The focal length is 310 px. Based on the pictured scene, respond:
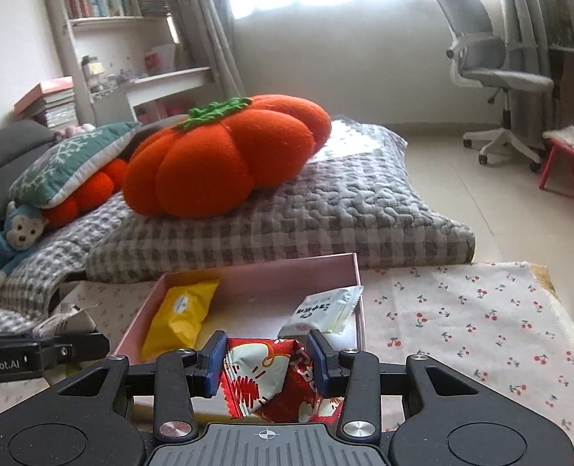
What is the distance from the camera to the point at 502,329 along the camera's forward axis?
0.846ft

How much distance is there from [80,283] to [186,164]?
1.061ft

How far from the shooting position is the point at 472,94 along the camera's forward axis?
1746 mm

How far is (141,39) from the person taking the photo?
177.4 cm

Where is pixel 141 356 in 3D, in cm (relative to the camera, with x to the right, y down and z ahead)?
(-16.6, 13.9, 31.2)

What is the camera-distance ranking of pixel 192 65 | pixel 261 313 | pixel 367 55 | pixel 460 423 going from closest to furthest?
pixel 460 423 → pixel 261 313 → pixel 367 55 → pixel 192 65

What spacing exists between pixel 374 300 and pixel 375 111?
6.453 ft

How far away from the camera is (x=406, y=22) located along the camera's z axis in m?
1.62

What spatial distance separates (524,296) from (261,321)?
1.038 ft

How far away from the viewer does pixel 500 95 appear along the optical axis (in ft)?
4.69

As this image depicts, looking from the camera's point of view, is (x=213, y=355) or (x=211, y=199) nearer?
(x=213, y=355)

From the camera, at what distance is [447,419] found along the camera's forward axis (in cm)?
5.3

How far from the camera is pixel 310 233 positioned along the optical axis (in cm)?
40.8

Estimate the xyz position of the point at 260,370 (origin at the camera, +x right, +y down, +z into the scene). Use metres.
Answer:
(-0.010, 0.054, 0.114)

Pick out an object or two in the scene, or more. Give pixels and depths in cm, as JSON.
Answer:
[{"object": "yellow packet", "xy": [179, 318], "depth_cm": 32.1}, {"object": "checked cushion", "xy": [289, 232], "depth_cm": 41.6}, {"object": "cherry-print cloth", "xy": [457, 316], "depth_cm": 29.0}, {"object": "red packet", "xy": [272, 377], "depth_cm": 11.4}, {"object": "white packet", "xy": [324, 312], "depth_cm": 28.1}, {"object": "orange pumpkin pillow", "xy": [226, 156], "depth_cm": 39.6}]

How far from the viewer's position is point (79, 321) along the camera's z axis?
167mm

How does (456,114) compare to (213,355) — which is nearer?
(213,355)

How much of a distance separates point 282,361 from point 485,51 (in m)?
1.96
